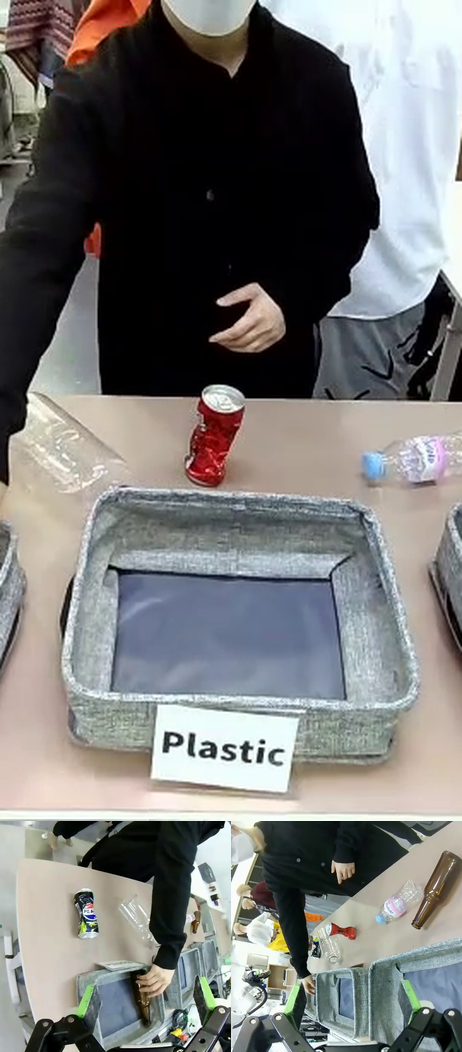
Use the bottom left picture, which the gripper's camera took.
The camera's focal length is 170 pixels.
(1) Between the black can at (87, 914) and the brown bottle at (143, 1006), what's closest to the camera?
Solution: black can
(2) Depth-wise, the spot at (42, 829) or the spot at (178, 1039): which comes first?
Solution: spot at (178, 1039)
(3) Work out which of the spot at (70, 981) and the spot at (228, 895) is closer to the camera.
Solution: spot at (70, 981)
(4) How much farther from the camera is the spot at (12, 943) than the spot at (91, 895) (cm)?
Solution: 59.2
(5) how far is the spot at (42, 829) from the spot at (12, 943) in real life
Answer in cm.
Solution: 119.3
